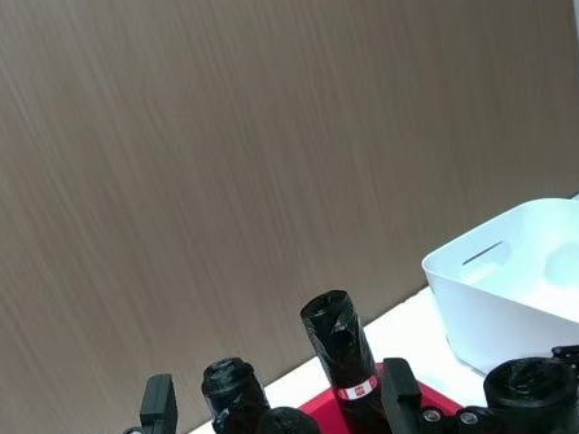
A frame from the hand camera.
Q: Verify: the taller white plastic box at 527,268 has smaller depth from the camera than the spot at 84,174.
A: No.
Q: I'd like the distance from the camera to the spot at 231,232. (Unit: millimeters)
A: 576
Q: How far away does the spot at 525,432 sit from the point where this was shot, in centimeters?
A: 26.4
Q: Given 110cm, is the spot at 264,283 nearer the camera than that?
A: Yes.
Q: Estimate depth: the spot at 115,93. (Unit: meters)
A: 0.496
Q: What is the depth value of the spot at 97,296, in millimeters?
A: 510
